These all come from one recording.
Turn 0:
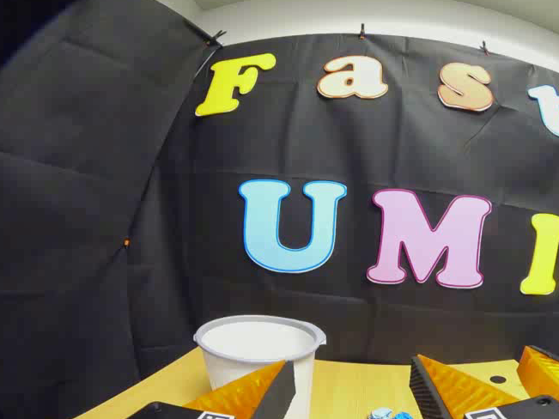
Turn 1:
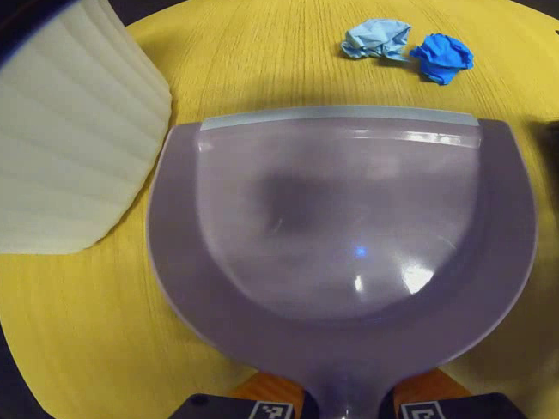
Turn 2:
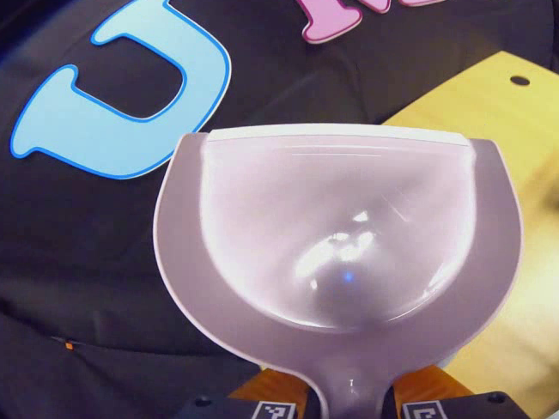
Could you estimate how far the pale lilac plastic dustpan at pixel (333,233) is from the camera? ~15.6 centimetres
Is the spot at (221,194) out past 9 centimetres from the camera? yes
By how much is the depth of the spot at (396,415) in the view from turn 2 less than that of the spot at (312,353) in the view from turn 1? 5.3 centimetres
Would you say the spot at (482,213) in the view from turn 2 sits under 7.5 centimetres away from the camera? no
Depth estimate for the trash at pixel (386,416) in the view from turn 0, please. ~40.2 centimetres
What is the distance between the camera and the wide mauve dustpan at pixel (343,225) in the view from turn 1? ~15.1 centimetres
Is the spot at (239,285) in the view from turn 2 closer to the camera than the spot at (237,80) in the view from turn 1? yes
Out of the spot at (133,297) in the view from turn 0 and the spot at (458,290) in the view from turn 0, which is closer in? the spot at (458,290) in the view from turn 0
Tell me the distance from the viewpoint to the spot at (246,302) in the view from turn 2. ~14.7 centimetres
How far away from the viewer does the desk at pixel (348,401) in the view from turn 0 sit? ~48.7 centimetres
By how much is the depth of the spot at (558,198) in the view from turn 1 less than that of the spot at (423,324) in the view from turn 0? 51.0 centimetres
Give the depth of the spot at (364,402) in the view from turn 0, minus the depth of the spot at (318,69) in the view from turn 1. 28.0 centimetres
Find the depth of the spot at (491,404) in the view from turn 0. ~5.1 centimetres
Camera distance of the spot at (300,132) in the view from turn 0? ~85.7 centimetres
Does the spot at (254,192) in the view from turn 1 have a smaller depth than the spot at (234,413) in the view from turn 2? no
